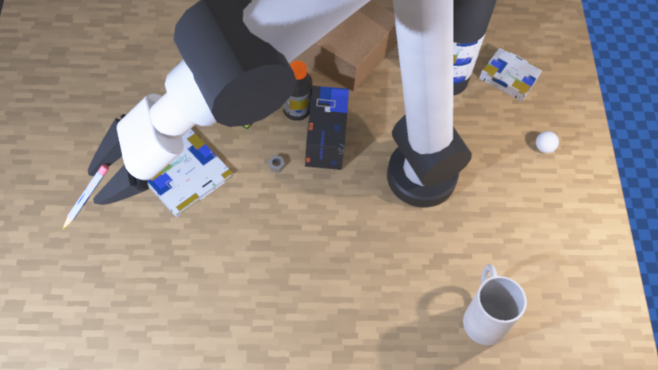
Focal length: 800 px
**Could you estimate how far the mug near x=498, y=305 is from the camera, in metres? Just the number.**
1.29

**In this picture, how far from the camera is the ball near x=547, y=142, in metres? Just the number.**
1.42

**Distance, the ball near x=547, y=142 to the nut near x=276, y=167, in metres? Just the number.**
0.48

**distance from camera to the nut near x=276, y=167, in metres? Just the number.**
1.39

